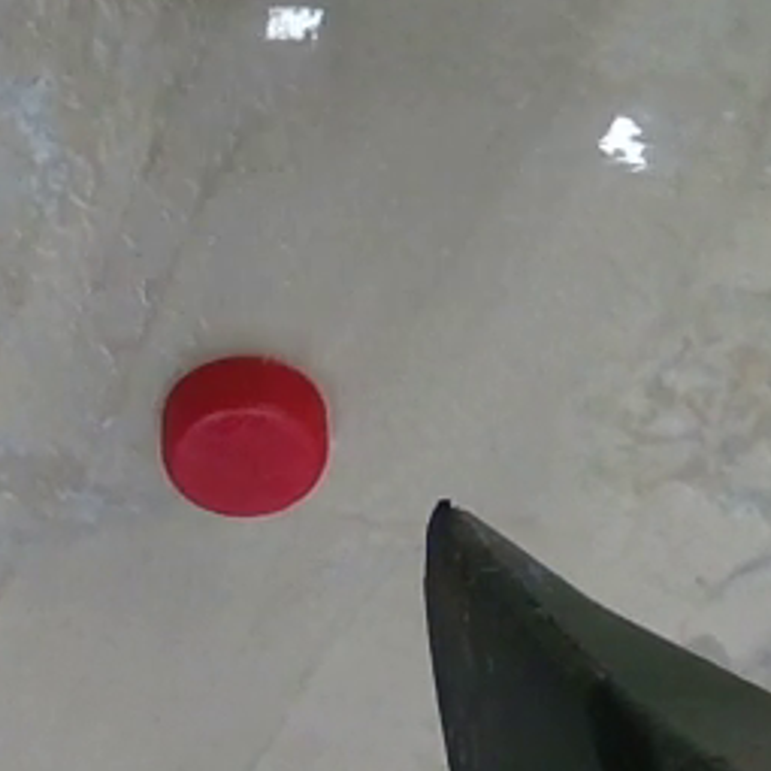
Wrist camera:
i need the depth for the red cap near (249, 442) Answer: The depth is 22.1cm.
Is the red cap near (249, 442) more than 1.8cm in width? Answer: yes
